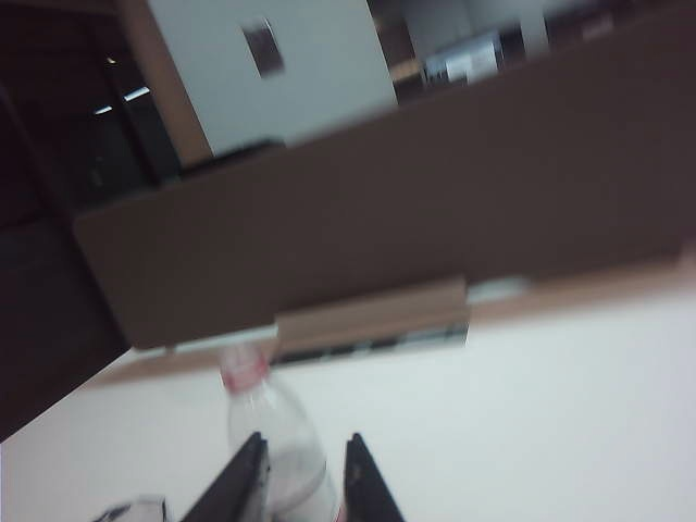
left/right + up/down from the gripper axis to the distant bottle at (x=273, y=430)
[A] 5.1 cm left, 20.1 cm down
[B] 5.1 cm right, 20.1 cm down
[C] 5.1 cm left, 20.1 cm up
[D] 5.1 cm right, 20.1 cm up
[A] 5.1 cm left, 20.1 cm down
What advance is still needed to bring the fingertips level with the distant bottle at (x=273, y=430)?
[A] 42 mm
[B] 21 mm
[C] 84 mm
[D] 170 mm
[D] 170 mm
